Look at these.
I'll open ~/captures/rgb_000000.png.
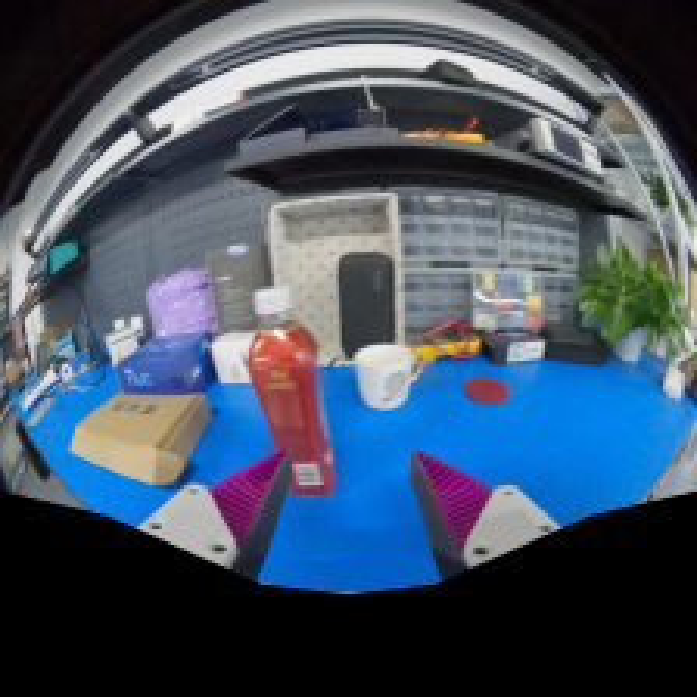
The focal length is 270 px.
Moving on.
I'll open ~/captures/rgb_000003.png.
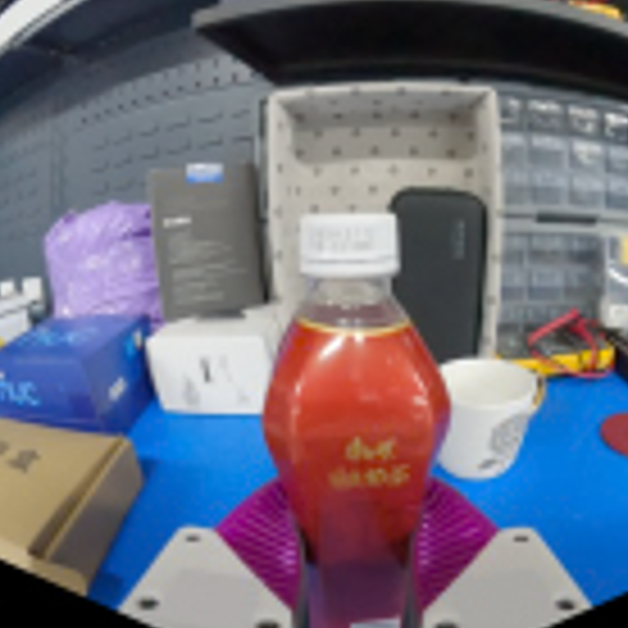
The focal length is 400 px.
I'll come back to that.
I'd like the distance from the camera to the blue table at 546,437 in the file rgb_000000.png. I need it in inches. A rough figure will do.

around 12 inches

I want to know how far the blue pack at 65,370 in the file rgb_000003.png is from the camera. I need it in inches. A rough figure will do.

around 13 inches

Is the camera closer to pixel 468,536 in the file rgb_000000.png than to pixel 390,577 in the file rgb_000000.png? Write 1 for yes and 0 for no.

1

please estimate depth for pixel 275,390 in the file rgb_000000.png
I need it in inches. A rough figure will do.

around 8 inches

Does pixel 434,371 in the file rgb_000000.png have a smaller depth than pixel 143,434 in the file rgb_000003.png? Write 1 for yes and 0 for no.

0

